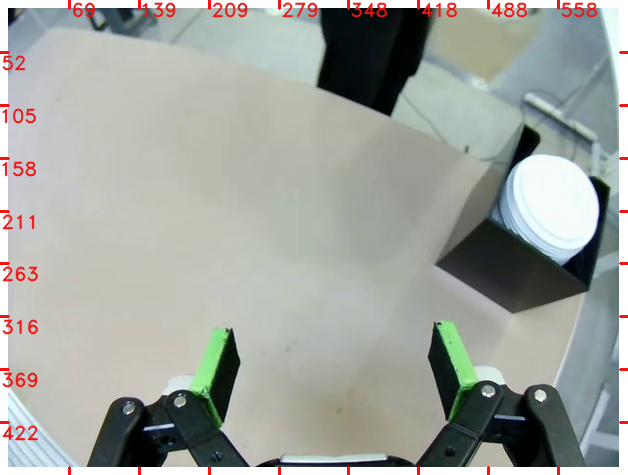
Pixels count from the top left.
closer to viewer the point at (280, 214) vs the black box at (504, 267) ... The black box at (504, 267).
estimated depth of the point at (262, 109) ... 436 mm.
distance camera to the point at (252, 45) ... 1654 mm.
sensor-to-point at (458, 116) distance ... 1466 mm.
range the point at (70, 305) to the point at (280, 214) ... 303 mm.
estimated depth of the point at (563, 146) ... 1418 mm.
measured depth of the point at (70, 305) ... 370 mm.
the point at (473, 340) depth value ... 341 mm.
